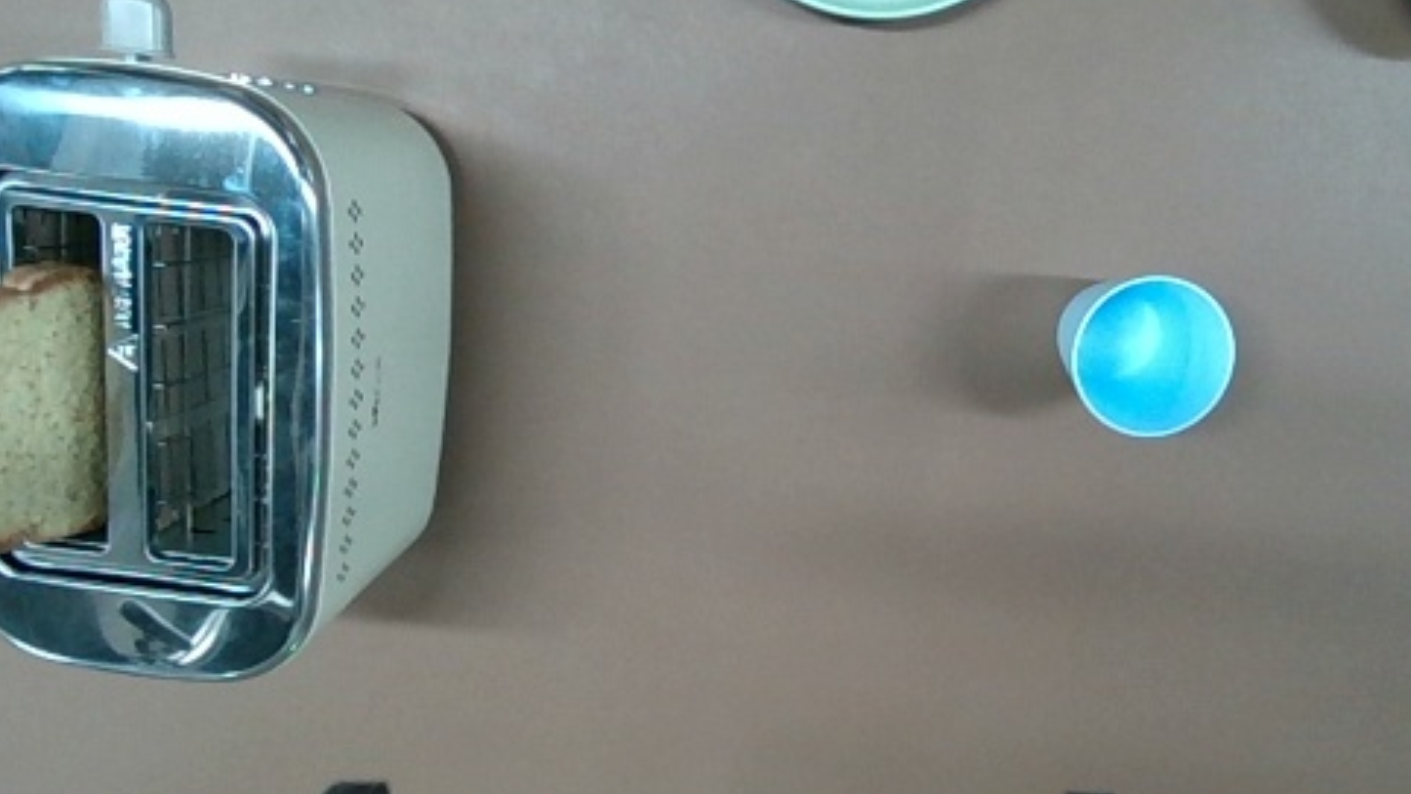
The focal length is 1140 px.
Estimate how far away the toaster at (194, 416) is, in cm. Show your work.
Actual size: about 24.9 cm
Endpoints: (194, 71), (194, 675)
Size in pixels = 675 - 71 = 604 px
Depth = focal length * actual size / size in pixels = 1140 * 24.9 / 604 = 47.0 cm
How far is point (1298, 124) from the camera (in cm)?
59.4
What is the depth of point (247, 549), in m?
0.47
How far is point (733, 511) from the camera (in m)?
0.65
